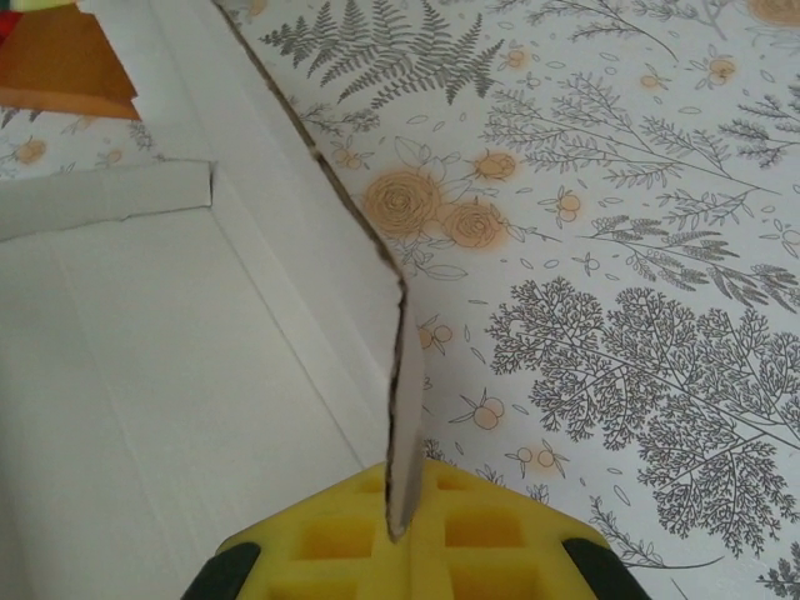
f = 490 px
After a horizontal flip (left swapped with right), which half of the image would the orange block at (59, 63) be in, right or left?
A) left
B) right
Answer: B)
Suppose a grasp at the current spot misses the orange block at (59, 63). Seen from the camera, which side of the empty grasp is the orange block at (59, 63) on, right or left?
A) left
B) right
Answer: A)
